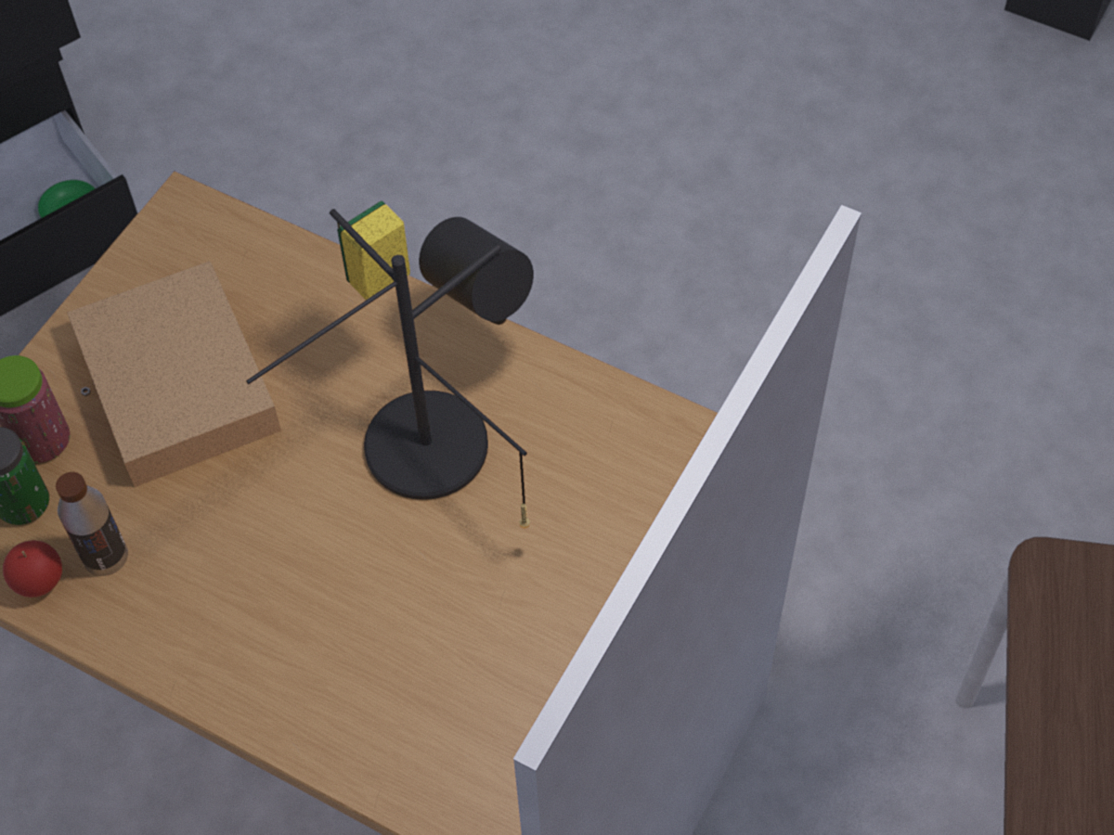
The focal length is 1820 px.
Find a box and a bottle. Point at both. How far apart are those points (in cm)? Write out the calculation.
Box: at (174, 373), depth ~ 207.5 cm
Bottle: at (90, 525), depth ~ 190.8 cm
Offset across the image ~ 17.2 cm
Depth offset = 207.5 - 190.8 = 16.7 cm
Total distance = sqrt(offset across the image**2 + depth offset**2) = sqrt(17.2**2 + 16.7**2) = 24.0 cm
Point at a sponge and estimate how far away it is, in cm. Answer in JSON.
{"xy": [382, 239], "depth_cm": 185.9}
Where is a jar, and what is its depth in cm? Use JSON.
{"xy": [32, 408], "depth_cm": 198.7}
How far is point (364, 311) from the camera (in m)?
2.18
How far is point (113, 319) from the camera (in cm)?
211.6
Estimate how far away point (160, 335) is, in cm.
210.3
